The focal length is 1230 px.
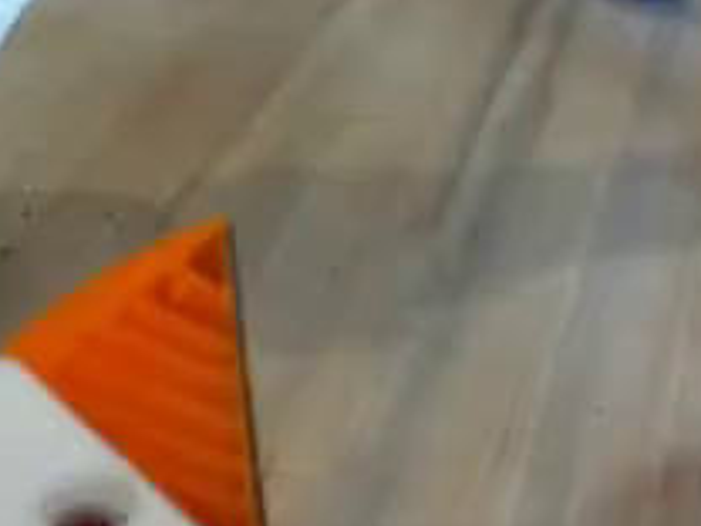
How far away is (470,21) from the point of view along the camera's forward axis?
0.615m

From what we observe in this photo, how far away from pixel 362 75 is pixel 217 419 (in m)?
0.443

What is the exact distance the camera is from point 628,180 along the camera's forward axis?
1.725ft

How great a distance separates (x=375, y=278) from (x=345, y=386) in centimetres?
5.8

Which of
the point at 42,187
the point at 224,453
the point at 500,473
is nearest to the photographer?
the point at 224,453

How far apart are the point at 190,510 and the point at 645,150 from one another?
46.5 centimetres

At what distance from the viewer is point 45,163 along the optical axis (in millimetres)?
468

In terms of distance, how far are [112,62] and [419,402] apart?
22.5 centimetres

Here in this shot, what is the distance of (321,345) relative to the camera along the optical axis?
0.416 m

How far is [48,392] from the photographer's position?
0.124 meters

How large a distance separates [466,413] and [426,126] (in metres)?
0.168

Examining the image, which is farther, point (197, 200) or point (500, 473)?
point (197, 200)

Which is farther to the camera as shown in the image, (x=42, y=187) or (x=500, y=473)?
(x=42, y=187)

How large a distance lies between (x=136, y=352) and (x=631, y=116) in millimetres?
467

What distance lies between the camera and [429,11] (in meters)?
0.618

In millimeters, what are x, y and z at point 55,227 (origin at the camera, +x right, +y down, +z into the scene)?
(-107, -13, 438)

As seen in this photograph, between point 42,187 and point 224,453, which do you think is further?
point 42,187

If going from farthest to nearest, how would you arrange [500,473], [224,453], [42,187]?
1. [42,187]
2. [500,473]
3. [224,453]

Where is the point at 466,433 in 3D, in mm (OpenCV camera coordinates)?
(36, 53, 397)

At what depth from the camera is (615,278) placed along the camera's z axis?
0.472 m

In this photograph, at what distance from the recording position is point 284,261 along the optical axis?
0.446m

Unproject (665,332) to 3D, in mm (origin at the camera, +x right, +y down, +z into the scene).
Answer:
(112, 24, 453)

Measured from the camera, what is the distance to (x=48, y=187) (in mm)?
457
